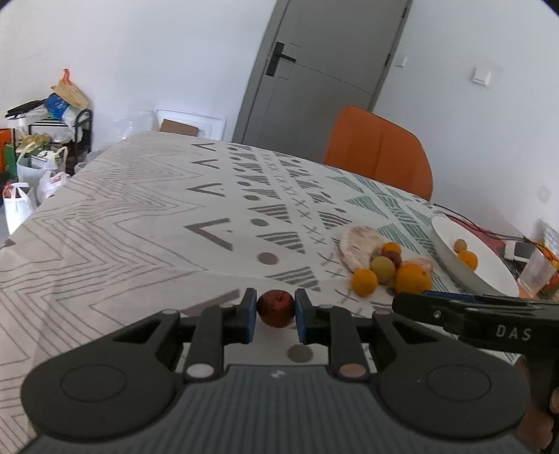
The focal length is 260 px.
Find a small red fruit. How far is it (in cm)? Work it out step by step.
Position in the image: (275, 308)
Edges: (275, 290), (275, 328)
Size in the image = 328 - 290 = 38 px
Physical size ≈ 2.0 cm
Depth = focal length * physical size / size in the image = 260 * 2.0 / 38 = 13.7 cm
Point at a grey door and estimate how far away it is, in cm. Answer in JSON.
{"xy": [315, 80], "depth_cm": 146.5}
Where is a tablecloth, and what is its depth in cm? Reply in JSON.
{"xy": [147, 222], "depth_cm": 20.9}
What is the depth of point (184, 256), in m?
0.193
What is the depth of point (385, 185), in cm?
57.9
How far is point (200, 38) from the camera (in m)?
1.185
